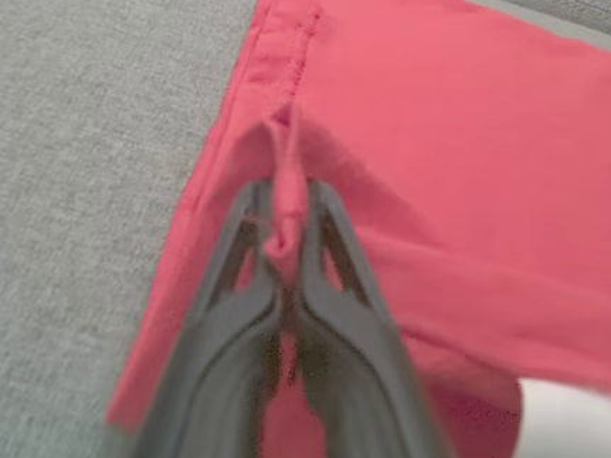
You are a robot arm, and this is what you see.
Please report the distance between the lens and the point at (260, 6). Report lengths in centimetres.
24.1 cm
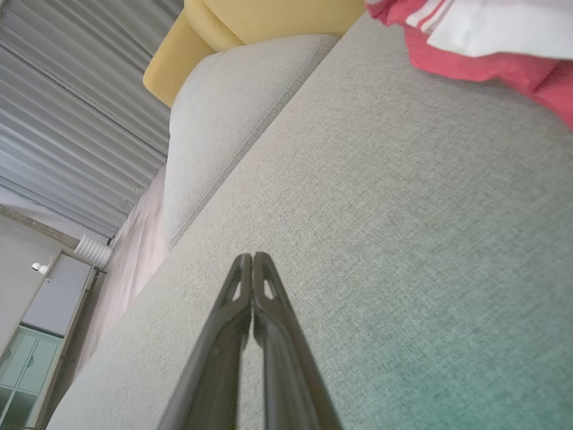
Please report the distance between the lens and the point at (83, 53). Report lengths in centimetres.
279.8 cm
